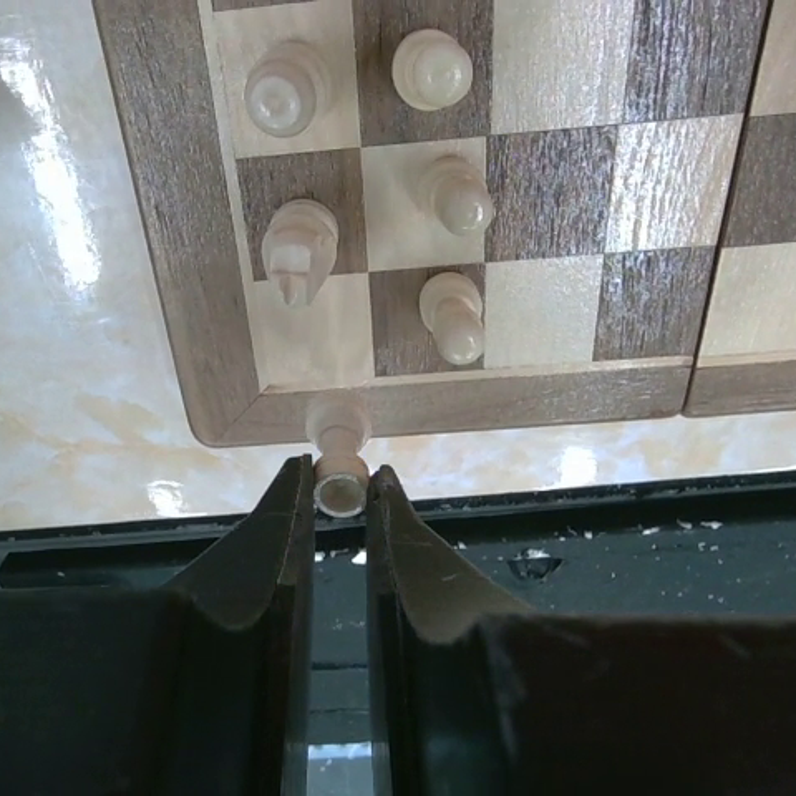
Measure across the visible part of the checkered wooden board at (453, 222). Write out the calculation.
True size: about 14.3 cm
Edge pixels: (146, 222), (720, 222)
Size in pixels = 720 - 146 = 574 px
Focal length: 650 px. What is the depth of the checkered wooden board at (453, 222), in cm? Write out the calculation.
Distance = focal length * true size / size in pixels = 650 * 14.3 / 574 = 16.2 cm
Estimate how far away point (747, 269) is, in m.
0.165
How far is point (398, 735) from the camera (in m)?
0.065
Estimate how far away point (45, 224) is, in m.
0.187
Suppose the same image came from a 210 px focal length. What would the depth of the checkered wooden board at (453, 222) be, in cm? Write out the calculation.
Distance = focal length * true size / size in pixels = 210 * 14.3 / 574 = 5.2 cm
